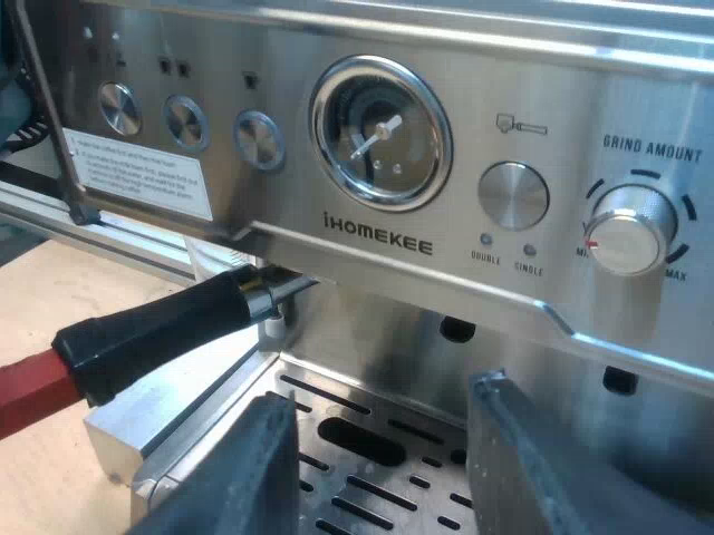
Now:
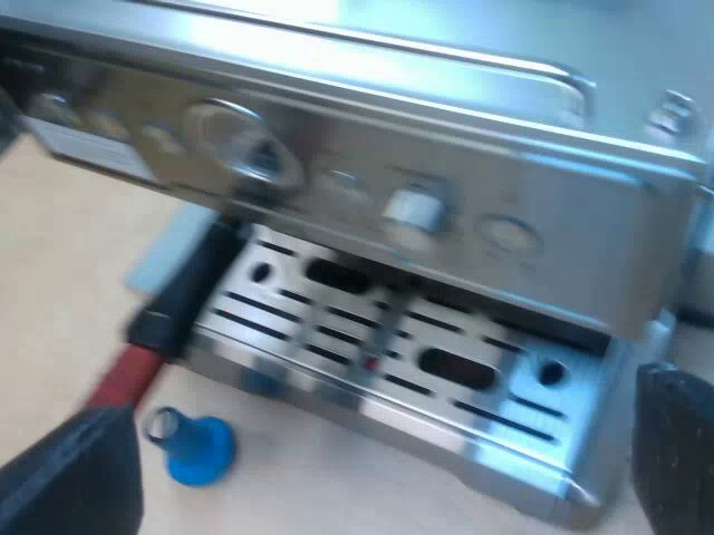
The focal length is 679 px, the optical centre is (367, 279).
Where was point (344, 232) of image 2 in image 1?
[479, 281]
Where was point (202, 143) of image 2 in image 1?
[312, 139]
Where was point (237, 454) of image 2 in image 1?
out of view
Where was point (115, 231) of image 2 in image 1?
hidden
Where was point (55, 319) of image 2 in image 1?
out of view
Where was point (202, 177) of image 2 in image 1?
[287, 205]
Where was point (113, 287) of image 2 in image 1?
[65, 438]
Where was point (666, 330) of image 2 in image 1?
out of view
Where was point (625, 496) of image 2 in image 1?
out of view
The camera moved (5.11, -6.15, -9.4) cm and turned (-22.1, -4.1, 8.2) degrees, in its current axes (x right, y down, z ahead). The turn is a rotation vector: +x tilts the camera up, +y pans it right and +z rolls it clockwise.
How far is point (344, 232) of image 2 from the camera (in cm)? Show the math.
Match in image 1: (479, 281)
Lens distortion: small
With the camera's turn undone = (479, 281) rotated by (22.1, 4.1, -8.2) degrees = (521, -18)
Parallax in y = -18 − 232 = -250 px
Pixels from centre = -18 − 279 = -297 px
Depth = (focal length × move down − pixels from centre × move ahead) ÷ parallax = (679 × (-6.15) − (-297) × (-9.4)) ÷ (-250) = (-4175.85 − 2791.8) ÷ (-250) = -6967.65 ÷ (-250) = 27.9 cm
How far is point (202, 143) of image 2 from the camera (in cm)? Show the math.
Match in image 1: (312, 139)
Lens distortion: small
With the camera's turn undone = (312, 139) rotated by (22.1, 4.1, -8.2) degrees = (312, -164)
Parallax in y = -164 − 143 = -307 px
Pixels from centre = -164 − 279 = -443 px
Depth = (focal length × move down − pixels from centre × move ahead) ÷ parallax = (679 × (-6.15) − (-443) × (-9.4)) ÷ (-307) = (-4175.85 − 4164.2) ÷ (-307) = -8340.05 ÷ (-307) = 27.2 cm
